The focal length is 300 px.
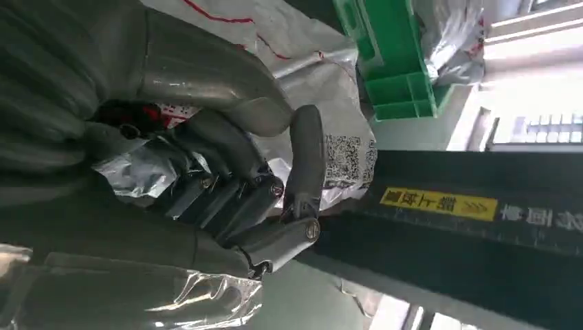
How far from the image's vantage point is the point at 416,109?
20.64 inches

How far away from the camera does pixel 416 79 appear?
0.485 meters

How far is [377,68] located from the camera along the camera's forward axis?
52.1cm
